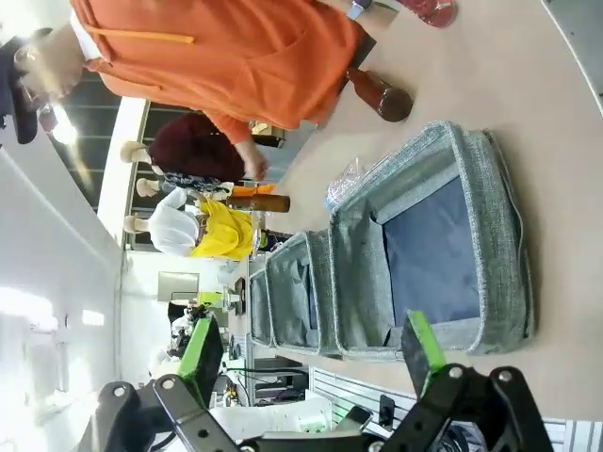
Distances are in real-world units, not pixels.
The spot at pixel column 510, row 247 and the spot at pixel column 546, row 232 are 5 centimeters apart.
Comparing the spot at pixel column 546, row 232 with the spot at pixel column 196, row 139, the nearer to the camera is the spot at pixel column 546, row 232.
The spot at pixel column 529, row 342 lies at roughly 26 centimeters from the camera.
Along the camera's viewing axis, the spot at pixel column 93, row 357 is 357 centimeters out.
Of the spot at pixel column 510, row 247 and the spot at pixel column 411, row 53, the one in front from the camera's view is the spot at pixel column 510, row 247.
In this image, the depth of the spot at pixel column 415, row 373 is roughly 11 centimeters.
